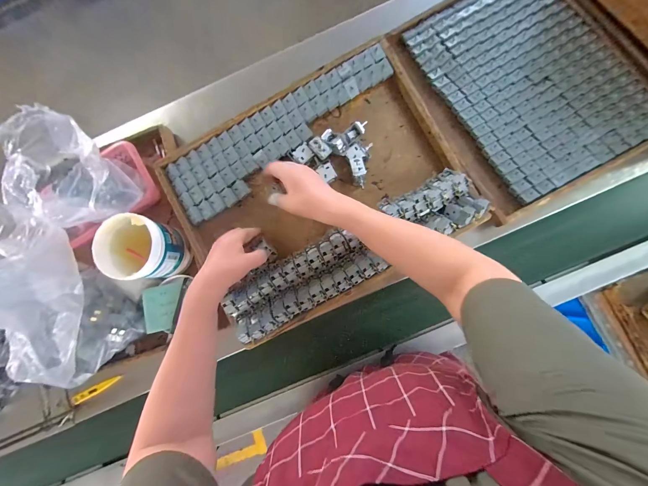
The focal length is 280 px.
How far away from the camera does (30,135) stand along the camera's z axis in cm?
56.8

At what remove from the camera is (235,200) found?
0.53 meters

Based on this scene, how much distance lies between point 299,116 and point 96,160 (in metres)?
0.38

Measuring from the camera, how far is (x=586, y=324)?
642 mm

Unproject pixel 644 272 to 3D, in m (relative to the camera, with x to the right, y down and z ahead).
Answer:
(0.665, 0.062, 0.573)

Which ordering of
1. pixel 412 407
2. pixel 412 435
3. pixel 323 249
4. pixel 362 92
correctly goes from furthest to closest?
pixel 362 92, pixel 323 249, pixel 412 407, pixel 412 435

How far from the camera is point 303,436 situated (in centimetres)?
28.5

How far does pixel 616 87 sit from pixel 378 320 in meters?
0.70

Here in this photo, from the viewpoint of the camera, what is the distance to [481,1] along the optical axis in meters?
0.63

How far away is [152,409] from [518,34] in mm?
961

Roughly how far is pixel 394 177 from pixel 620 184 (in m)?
0.51

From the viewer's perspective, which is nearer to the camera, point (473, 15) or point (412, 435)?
point (412, 435)

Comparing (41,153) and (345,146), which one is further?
(41,153)

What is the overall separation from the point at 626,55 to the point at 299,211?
0.77m

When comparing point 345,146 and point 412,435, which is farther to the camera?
point 345,146

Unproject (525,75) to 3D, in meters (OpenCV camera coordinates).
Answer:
(0.433, -0.359, 0.593)

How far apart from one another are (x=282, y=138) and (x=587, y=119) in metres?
0.62

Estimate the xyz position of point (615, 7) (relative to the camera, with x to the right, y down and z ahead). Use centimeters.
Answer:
(60.6, -48.9, 57.3)

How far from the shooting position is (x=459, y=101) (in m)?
0.59

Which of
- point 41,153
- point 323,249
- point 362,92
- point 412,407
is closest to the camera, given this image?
point 412,407

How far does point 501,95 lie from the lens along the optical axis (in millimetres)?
590

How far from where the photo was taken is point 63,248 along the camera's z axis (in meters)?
0.46

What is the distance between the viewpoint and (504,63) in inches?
23.77
